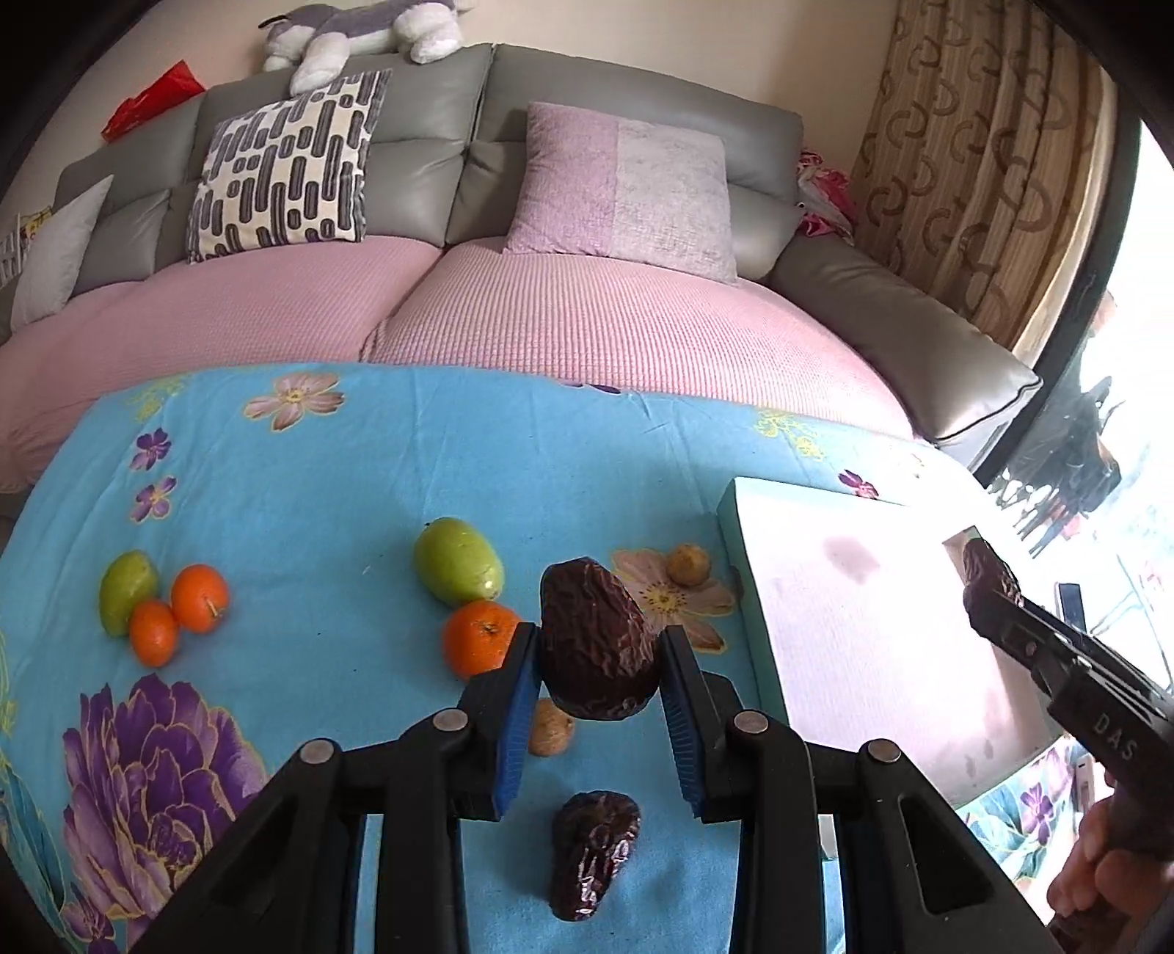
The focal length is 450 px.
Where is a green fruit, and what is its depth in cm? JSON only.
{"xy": [458, 564], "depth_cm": 20.5}
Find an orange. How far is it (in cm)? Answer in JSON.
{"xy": [478, 634], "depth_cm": 18.4}
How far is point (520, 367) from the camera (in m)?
0.408
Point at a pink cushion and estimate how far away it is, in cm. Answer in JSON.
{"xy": [629, 326], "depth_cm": 47.8}
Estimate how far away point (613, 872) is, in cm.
12.5
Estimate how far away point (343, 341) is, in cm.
41.4
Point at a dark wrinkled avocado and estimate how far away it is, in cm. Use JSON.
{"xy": [596, 643], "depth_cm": 10.5}
